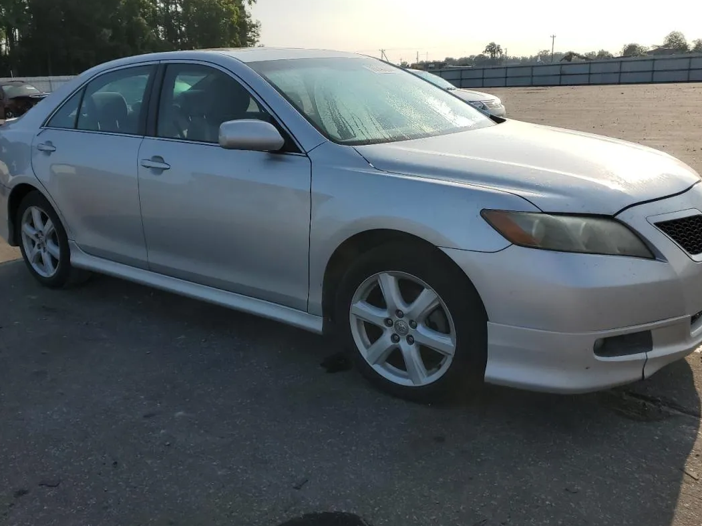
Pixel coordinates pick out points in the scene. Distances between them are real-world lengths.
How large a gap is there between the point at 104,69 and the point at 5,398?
94.6 inches

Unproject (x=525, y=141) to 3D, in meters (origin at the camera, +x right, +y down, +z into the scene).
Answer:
(0.91, -0.63, 3.86)

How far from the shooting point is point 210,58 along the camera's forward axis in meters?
4.30

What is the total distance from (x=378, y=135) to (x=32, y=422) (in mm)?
2183

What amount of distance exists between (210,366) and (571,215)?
2.06 metres

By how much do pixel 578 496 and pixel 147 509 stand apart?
159 centimetres

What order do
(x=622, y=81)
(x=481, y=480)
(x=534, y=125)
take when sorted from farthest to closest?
(x=622, y=81), (x=534, y=125), (x=481, y=480)

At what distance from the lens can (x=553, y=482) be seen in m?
2.83

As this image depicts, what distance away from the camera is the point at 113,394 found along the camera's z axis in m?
3.67

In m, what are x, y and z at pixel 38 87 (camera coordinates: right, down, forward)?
(-15.80, -8.86, 36.94)

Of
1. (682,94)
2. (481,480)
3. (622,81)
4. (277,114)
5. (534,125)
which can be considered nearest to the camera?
(481,480)

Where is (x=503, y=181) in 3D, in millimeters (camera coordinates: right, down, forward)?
(647, -345, 3157)

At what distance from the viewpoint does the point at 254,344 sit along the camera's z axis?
169 inches

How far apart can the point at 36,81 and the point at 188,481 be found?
38.7 metres

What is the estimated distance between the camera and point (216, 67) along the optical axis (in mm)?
4227

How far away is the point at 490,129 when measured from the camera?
4.25 meters

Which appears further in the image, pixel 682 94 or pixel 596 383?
pixel 682 94

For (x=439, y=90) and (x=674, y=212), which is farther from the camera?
(x=439, y=90)

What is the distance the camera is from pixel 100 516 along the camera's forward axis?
266 cm

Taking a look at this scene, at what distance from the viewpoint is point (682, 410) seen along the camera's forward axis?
3340mm

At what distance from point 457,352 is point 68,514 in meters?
1.68

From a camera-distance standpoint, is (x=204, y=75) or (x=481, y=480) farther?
(x=204, y=75)

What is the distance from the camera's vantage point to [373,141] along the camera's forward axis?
3739 mm
